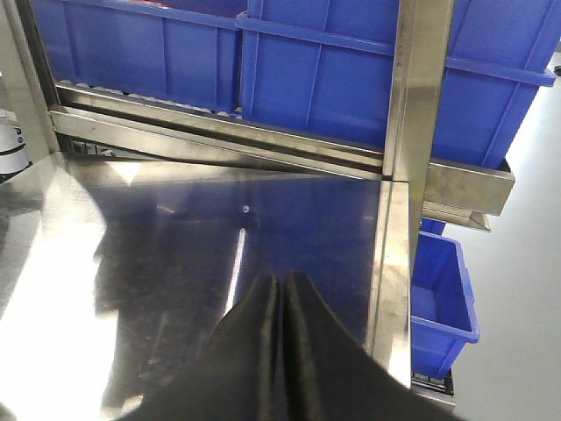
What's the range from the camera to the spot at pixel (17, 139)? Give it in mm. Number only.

889

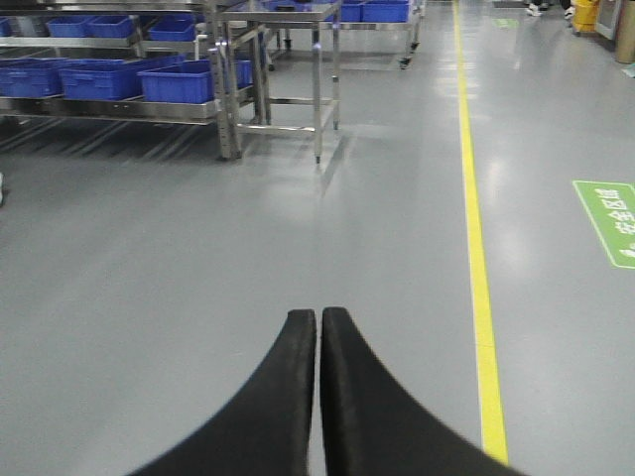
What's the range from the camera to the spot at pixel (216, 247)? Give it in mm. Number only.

2000

